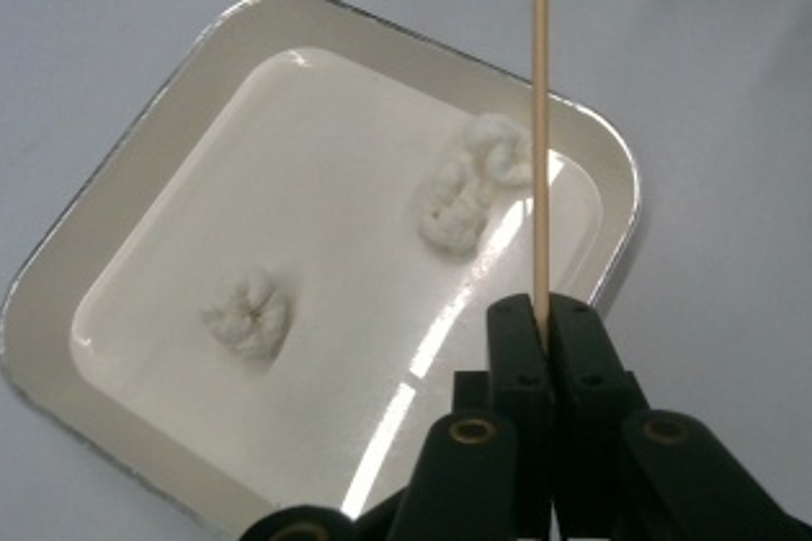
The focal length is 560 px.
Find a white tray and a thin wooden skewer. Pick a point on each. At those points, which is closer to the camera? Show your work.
White tray: at (269, 163), depth ~ 18.5 cm
Thin wooden skewer: at (542, 302), depth ~ 10.3 cm
Compare the depths: 10.3 < 18.5
Closer: thin wooden skewer
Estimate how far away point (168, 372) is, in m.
0.17
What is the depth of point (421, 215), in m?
0.16
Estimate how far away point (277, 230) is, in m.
0.18
